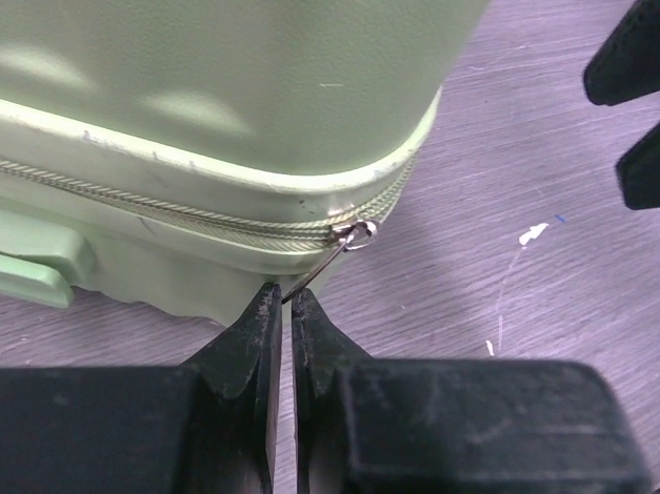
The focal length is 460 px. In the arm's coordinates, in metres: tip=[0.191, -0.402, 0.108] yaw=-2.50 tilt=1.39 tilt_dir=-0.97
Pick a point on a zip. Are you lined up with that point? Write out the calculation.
Zip: at (291, 237)
Spot straight below the gripper: (284, 299)
Error right in the picture ≈ -0.005 m
Error up in the picture ≈ 0.005 m
Picture right, in the arm's axes = (cos(yaw), sin(yaw)) = (cos(-2.50), sin(-2.50)) = (-0.801, -0.598)
Picture up, in the arm's axes = (-sin(yaw), cos(yaw)) = (0.598, -0.801)
Move = error right × picture right + error up × picture up = -0.005 × (-0.801, -0.598) + 0.005 × (0.598, -0.801) = (0.007, -0.001) m
Target = tip + move = (0.191, -0.402) + (0.007, -0.001) = (0.198, -0.403) m
Length of the move = √(0.007² + (-0.001)²) = 0.007 m
Lined up (within 0.02 m)? 0.007 < 0.02, so yes
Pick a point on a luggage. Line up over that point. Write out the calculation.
Luggage: at (123, 142)
Spot straight below the gripper: (284, 299)
Error right in the picture ≈ -0.049 m
Error up in the picture ≈ 0.017 m
Picture right, in the arm's axes = (cos(yaw), sin(yaw)) = (cos(-2.50), sin(-2.50)) = (-0.801, -0.598)
Picture up, in the arm's axes = (-sin(yaw), cos(yaw)) = (0.598, -0.801)
Move = error right × picture right + error up × picture up = -0.049 × (-0.801, -0.598) + 0.017 × (0.598, -0.801) = (0.049, 0.016) m
Target = tip + move = (0.191, -0.402) + (0.049, 0.016) = (0.240, -0.386) m
Length of the move = √(0.049² + 0.016²) = 0.052 m
Lined up before moving (within 0.02 m)? 0.052 ≥ 0.02, so no
